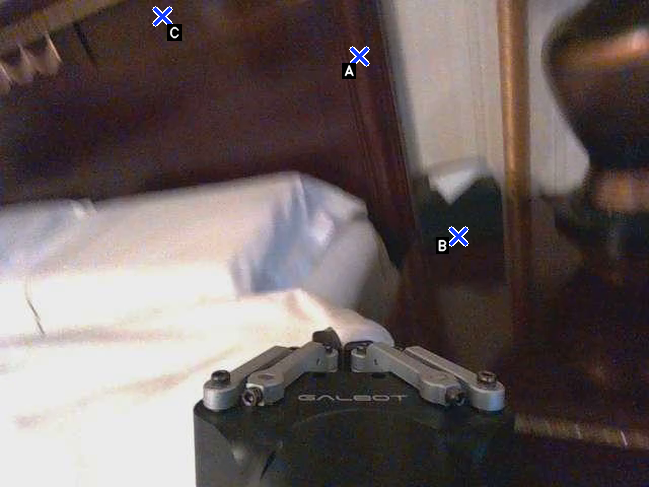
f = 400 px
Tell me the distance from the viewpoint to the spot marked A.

661 mm

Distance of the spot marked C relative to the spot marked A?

372 mm

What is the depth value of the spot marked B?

693 mm

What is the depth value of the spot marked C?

719 mm

